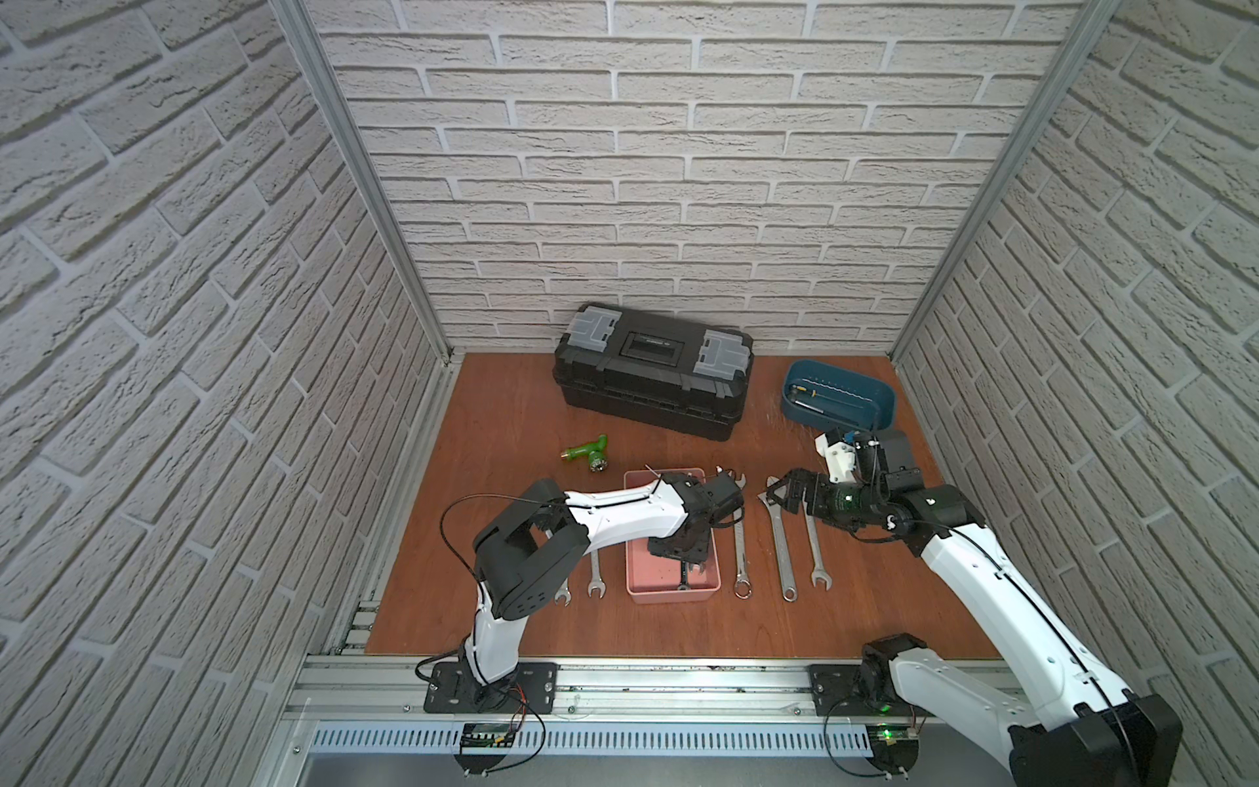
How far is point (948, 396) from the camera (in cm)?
107.0
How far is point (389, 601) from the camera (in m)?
0.846
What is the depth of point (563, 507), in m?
0.518
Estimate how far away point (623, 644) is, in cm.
80.5
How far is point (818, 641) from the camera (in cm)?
80.6
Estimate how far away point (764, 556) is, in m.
0.897
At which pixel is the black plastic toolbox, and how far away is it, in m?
(613, 363), 0.972 m
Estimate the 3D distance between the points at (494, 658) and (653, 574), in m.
0.338
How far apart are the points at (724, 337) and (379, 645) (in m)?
0.852
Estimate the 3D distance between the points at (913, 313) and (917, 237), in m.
0.208
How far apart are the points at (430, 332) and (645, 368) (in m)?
0.583
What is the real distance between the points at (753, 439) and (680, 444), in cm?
16.5
